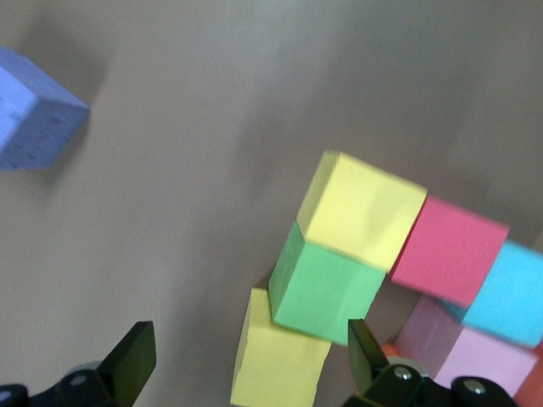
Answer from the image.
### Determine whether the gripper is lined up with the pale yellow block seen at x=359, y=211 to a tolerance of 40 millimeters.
Nope.

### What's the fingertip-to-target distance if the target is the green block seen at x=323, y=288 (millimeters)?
Approx. 69 millimeters.

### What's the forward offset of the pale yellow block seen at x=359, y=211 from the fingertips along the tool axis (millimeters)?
Approx. 49 millimeters.

